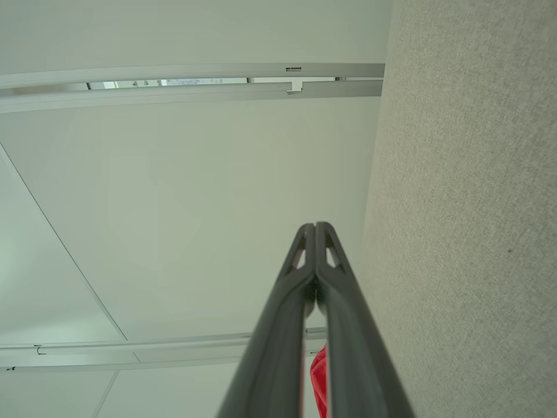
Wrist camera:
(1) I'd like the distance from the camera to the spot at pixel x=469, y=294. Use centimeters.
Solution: 20 cm
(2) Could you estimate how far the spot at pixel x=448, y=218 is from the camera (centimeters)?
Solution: 22 cm
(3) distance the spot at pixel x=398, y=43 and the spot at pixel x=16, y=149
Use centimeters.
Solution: 95 cm
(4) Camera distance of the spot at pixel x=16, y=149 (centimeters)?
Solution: 78 cm
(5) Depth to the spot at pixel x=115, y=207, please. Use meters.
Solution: 0.88 m
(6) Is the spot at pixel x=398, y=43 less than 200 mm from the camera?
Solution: no
